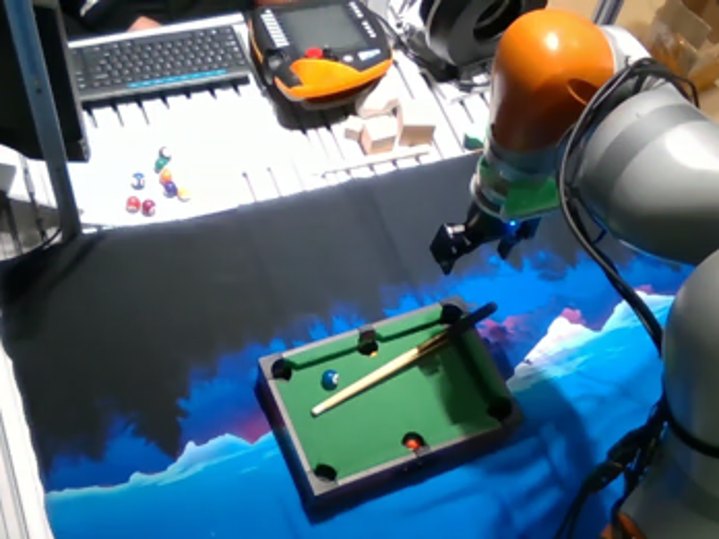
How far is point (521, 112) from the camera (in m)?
0.998
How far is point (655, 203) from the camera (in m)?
0.832
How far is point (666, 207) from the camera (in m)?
0.830
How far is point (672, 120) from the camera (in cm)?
84.4
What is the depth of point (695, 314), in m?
0.730
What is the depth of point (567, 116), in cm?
98.7
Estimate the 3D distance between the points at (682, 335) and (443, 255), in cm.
55.3
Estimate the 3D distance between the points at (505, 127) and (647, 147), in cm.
23.4
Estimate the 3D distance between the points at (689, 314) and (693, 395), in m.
0.071
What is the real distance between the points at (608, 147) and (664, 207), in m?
0.084
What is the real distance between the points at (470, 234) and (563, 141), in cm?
23.7
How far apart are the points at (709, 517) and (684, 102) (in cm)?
38.5
